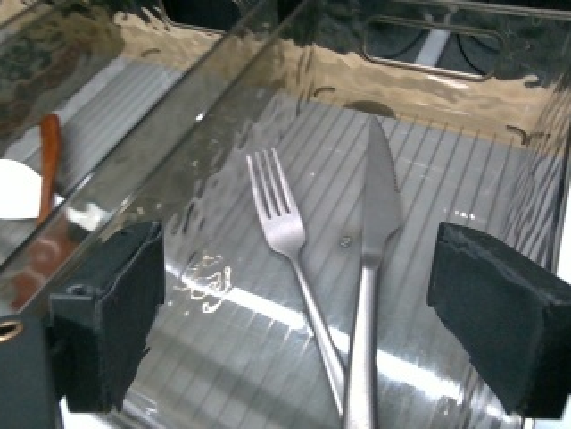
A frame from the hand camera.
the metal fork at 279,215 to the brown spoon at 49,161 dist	0.169 metres.
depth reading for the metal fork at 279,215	0.236 metres.
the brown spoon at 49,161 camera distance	0.261 metres.
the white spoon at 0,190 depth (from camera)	0.248 metres.
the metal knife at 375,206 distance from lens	0.237 metres.
